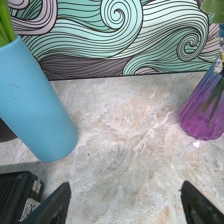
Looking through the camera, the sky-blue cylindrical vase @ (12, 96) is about 6.6 inches away.
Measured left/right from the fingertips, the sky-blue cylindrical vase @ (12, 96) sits 5.9 inches to the left.
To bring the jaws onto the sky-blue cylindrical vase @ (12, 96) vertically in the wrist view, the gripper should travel 1.3 inches up.
